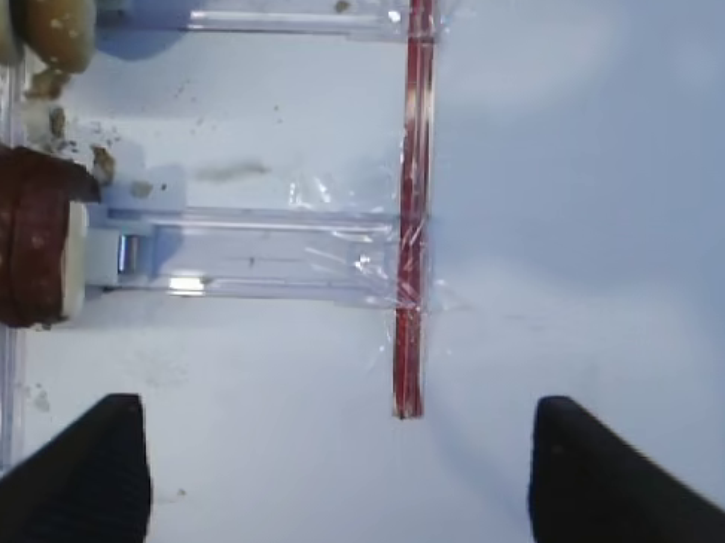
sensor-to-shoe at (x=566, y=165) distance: no shoe in this image
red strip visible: yes
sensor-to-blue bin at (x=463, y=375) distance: not in view
